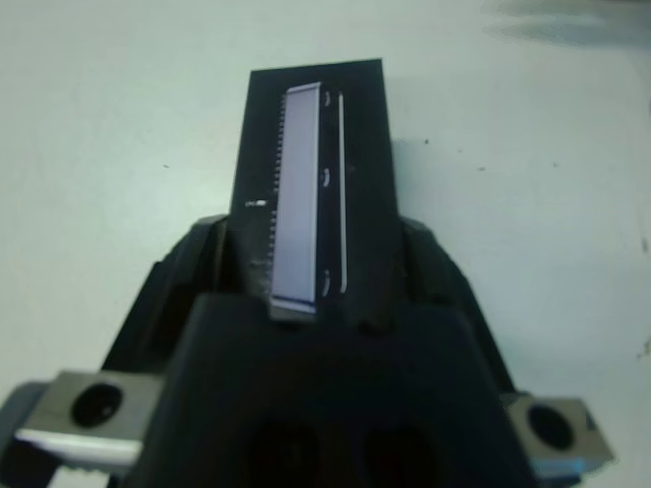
Determine the physical width of the lid @ (306, 173).
a. 5.5cm
b. 2.7cm
c. 0.6cm
d. 1.3cm
a
In this picture, how far from the camera is the lid @ (306, 173)?
a. 16.8cm
b. 6.4cm
c. 10.4cm
c
